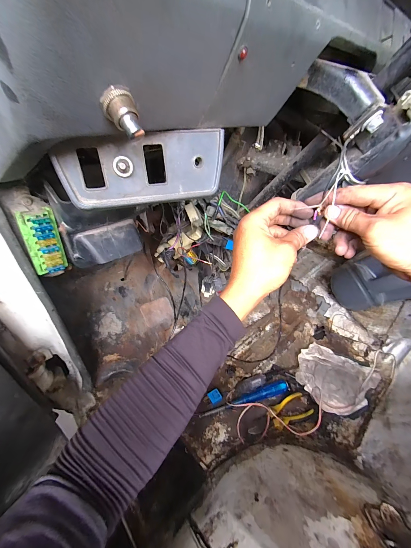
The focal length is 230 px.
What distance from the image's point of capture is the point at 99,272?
65.3 centimetres

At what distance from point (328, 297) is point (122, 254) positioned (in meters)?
0.604

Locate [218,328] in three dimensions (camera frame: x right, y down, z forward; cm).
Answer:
(1.4, 5.9, 24.5)

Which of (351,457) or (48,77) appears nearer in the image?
(48,77)

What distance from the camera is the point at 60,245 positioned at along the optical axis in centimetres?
31.0

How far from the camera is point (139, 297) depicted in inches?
23.96

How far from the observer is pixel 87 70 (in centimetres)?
11.3

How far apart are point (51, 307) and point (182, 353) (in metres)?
0.233

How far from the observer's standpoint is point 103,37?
0.104 metres

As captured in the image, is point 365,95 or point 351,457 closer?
point 365,95

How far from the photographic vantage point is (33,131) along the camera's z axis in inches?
4.94

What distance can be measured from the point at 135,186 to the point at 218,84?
0.319 feet

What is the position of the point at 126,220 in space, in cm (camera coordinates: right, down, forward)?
(-11.3, -7.6, 32.7)

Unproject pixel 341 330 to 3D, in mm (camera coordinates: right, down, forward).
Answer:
(374, 155, 631)

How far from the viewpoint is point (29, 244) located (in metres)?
0.286

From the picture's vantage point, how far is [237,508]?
254 mm

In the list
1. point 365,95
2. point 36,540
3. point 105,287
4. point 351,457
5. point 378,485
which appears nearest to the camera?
point 36,540

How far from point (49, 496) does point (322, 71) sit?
1.426 feet

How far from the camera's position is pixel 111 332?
54.6 cm

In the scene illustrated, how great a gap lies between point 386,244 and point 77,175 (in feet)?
0.949

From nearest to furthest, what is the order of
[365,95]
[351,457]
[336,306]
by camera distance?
[365,95] → [351,457] → [336,306]

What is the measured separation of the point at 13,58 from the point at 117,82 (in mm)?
45

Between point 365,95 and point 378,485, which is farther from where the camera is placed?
point 378,485
